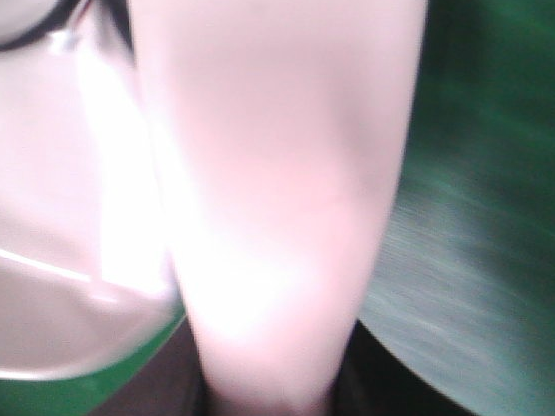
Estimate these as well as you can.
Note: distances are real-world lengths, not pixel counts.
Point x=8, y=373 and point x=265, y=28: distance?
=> approx. 15.1 centimeters
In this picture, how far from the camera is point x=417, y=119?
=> approx. 13.6 centimeters
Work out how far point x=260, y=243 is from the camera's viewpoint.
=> approx. 8.2 centimeters
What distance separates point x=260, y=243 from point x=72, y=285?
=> approx. 13.7 centimeters
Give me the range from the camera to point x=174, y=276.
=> approx. 18.2 centimeters
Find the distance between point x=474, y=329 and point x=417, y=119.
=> approx. 6.8 centimeters
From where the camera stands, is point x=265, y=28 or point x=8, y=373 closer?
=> point x=265, y=28
